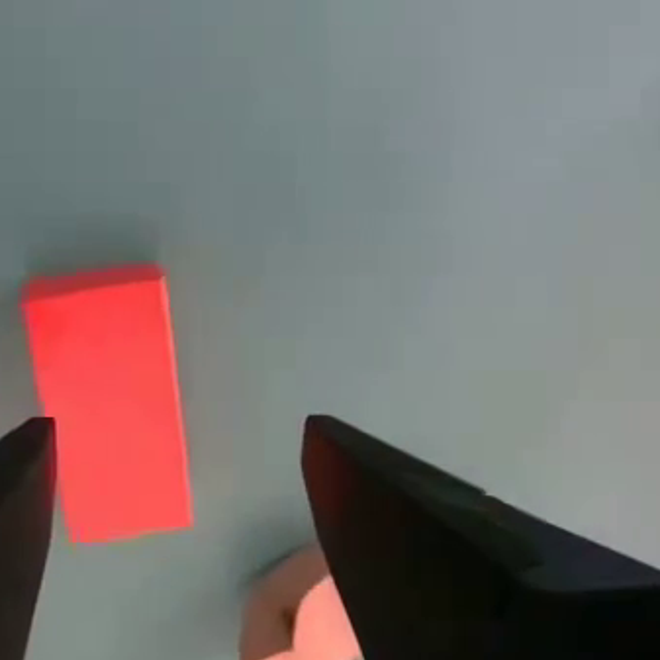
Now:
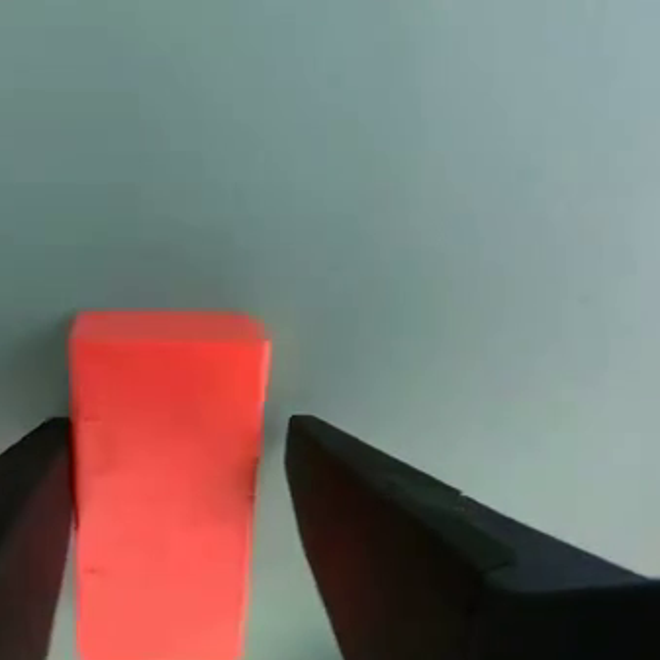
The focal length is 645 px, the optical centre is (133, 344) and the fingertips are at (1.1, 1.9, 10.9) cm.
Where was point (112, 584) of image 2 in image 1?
[82, 478]
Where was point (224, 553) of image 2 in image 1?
[166, 447]
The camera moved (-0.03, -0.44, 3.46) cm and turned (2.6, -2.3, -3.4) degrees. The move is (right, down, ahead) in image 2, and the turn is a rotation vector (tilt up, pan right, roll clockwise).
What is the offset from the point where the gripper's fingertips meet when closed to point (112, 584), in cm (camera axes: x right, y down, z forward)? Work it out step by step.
Match in image 1: (82, 478)
Lens distortion: small
Corrected for the turn = (82, 478) rotated by (-2.6, 2.3, 3.4) degrees = (99, 506)
Parallax in y = 506 - 584 = -78 px
Pixels from centre = 506 - 344 = 162 px
Depth = (focal length * move down - pixels from centre * move ahead) / parallax = (645 * (-0.44) - 162 * 3.46) / (-78) = (-283.8 - 560.52) / (-78) = -844.32 / (-78) = 10.8 cm
Right of the camera = (x - centre x) * depth / focal length = (112 - 133) * 10.8 / 645 = -0.4 cm
Down from the camera = (y - centre y) * depth / focal length = (584 - 344) * 10.8 / 645 = 4.0 cm
From the fingertips = (right, down, depth) - fingertips = (-0.4, 4.0, 10.8) - (1.1, 1.9, 10.9) = (-1.5, 2.1, -0.1) cm
If I closed now, would that point be between the fingertips? no
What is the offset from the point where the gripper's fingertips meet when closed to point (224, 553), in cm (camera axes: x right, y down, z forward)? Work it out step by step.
Match in image 1: (166, 447)
Lens distortion: small
Corrected for the turn = (166, 447) rotated by (-2.6, 2.3, 3.4) degrees = (185, 480)
Parallax in y = 480 - 553 = -73 px
Pixels from centre = 480 - 344 = 136 px
Depth = (focal length * move down - pixels from centre * move ahead) / parallax = (645 * (-0.44) - 136 * 3.46) / (-73) = (-283.8 - 470.56) / (-73) = -754.36 / (-73) = 10.3 cm
Right of the camera = (x - centre x) * depth / focal length = (224 - 133) * 10.3 / 645 = 1.5 cm
Down from the camera = (y - centre y) * depth / focal length = (553 - 344) * 10.3 / 645 = 3.3 cm
From the fingertips = (right, down, depth) - fingertips = (1.5, 3.3, 10.3) - (1.1, 1.9, 10.9) = (0.4, 1.4, -0.6) cm
If I closed now, would that point be between the fingertips? maybe
